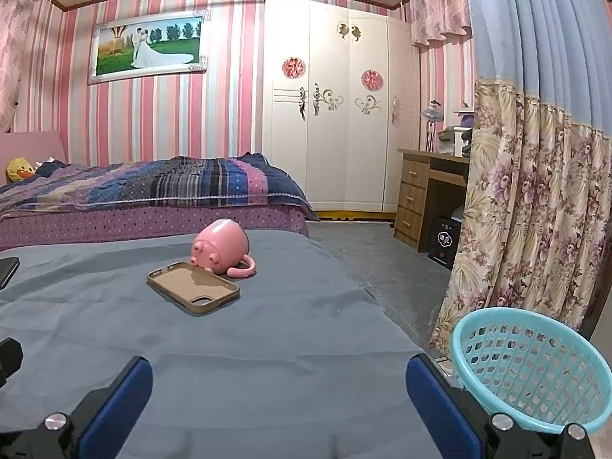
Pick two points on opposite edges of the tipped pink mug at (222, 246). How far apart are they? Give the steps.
Physical size ~ 8.9 cm
Edge pixels: (194, 240), (249, 253)
Size in pixels = sqrt((249 - 194)**2 + (253 - 240)**2) = 57 px
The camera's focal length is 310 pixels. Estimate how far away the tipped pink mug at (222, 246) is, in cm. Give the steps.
Distance = focal length * physical size / size in pixels = 310 * 8.9 / 57 = 48.4 cm
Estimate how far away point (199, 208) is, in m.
1.30
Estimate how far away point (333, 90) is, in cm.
245.7
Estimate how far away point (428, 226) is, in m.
2.07
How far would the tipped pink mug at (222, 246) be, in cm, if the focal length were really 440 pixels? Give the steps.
Distance = focal length * physical size / size in pixels = 440 * 8.9 / 57 = 68.7 cm
